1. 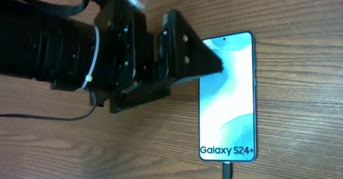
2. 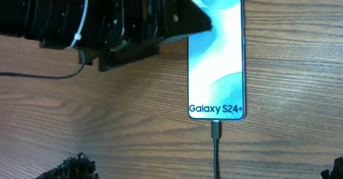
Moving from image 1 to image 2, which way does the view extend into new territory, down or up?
down
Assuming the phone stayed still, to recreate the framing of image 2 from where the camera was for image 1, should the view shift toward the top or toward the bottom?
toward the bottom
